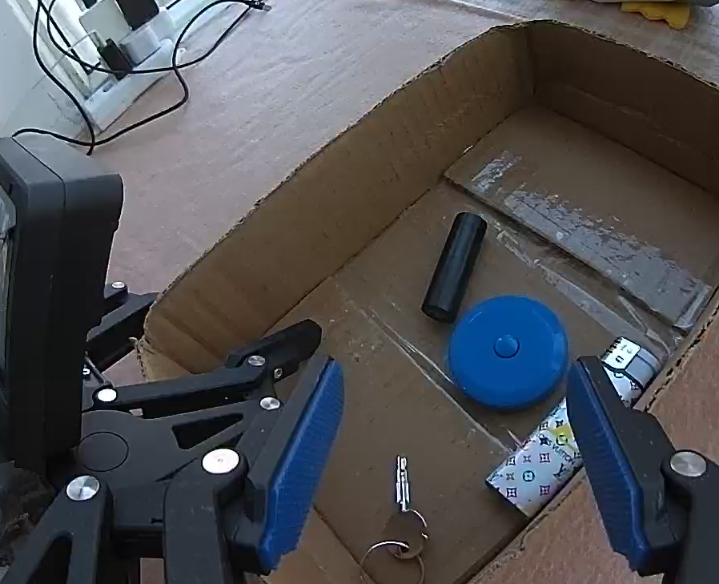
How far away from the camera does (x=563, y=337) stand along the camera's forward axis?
0.612 feet

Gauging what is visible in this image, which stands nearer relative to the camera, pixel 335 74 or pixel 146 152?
pixel 335 74

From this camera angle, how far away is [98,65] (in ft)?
1.493

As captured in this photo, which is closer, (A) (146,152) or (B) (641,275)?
(B) (641,275)

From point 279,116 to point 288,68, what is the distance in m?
0.064

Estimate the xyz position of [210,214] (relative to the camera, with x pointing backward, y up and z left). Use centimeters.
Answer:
(-32.5, 5.0, 10.3)

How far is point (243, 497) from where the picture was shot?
0.078 metres

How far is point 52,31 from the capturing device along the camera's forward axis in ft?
1.315

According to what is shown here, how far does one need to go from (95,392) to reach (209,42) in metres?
0.451

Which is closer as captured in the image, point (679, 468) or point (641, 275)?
point (679, 468)

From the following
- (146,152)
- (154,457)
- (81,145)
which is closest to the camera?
(154,457)

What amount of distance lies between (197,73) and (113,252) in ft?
0.694

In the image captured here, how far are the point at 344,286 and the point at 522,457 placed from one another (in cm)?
12.5

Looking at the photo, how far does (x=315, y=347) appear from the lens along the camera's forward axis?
0.233 meters

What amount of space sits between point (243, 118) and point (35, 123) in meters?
0.282

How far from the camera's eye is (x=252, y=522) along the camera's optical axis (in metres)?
0.073

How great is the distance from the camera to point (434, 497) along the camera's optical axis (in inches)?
7.31

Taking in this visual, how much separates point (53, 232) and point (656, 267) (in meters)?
0.225

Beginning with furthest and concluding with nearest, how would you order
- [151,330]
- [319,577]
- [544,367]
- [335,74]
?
[335,74]
[151,330]
[544,367]
[319,577]

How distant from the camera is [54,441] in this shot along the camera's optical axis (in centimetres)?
11.4

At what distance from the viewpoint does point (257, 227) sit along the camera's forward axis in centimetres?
22.1

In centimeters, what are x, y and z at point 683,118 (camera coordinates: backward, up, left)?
(-18.7, 8.1, -15.1)

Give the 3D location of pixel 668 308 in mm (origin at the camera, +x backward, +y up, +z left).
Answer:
(-183, -10, -131)
